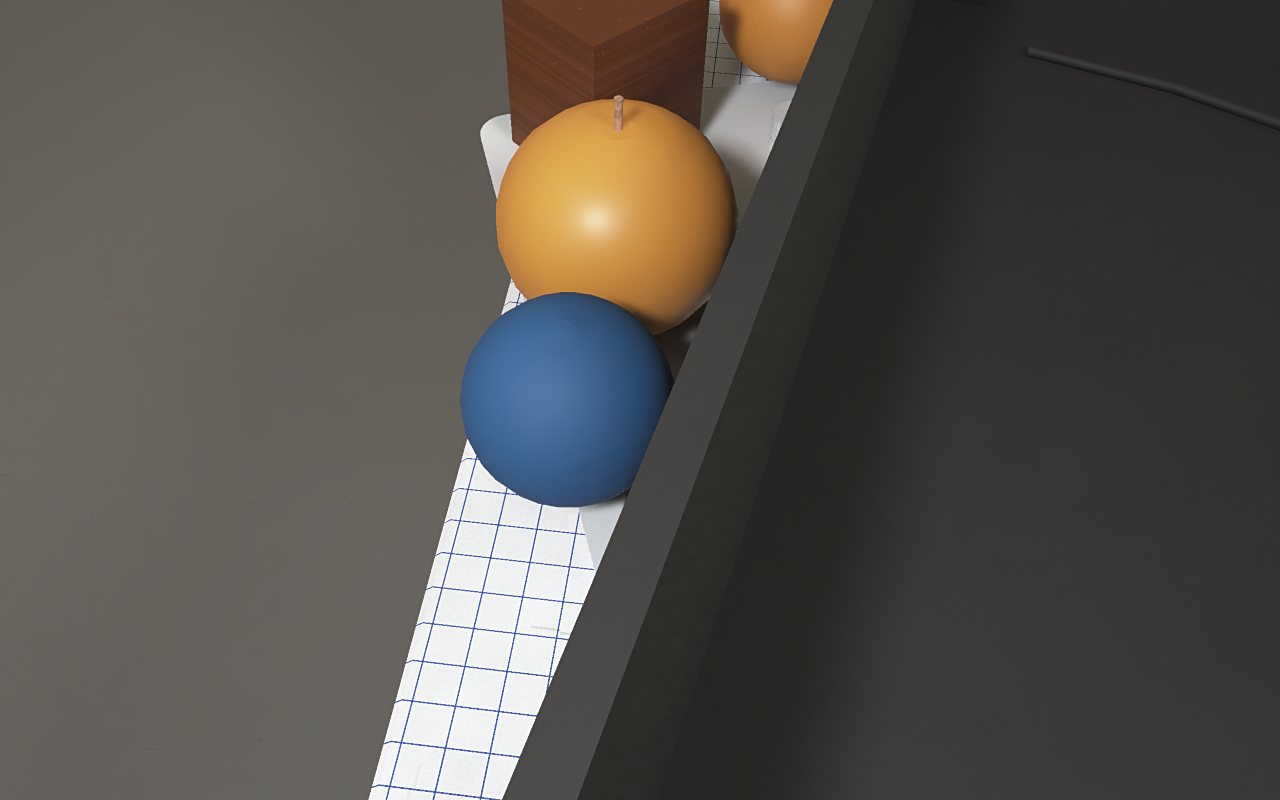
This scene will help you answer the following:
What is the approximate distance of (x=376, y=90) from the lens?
182.1 cm

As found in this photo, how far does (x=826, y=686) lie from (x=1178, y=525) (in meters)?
0.115

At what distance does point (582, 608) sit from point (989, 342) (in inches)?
9.29

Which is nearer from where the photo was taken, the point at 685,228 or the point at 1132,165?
the point at 685,228

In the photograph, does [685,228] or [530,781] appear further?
[685,228]

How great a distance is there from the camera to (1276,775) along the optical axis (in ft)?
0.885

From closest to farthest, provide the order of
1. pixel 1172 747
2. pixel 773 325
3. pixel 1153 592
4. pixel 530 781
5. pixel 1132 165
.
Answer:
pixel 530 781
pixel 773 325
pixel 1172 747
pixel 1153 592
pixel 1132 165

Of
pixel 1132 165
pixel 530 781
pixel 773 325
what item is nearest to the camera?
pixel 530 781

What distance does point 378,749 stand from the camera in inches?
43.84

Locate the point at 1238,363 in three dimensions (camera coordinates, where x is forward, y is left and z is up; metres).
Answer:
(0.357, -0.187, 0.011)

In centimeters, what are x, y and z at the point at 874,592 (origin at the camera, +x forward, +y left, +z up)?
(30.0, -6.2, -5.1)

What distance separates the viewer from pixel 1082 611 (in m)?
0.297

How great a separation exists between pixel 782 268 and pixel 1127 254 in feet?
0.710

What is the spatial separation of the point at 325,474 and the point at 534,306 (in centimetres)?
109.6

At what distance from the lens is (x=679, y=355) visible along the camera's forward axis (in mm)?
356

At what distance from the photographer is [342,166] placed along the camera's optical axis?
1695mm

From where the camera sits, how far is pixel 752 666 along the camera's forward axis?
0.935 feet

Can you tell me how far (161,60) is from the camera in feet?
6.103

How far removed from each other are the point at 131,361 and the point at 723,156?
1216 mm

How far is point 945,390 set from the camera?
346 mm

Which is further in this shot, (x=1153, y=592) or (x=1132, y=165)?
(x=1132, y=165)

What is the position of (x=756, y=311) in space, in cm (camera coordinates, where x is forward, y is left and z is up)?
(20.1, -2.1, 1.6)

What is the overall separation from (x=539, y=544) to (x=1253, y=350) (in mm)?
234
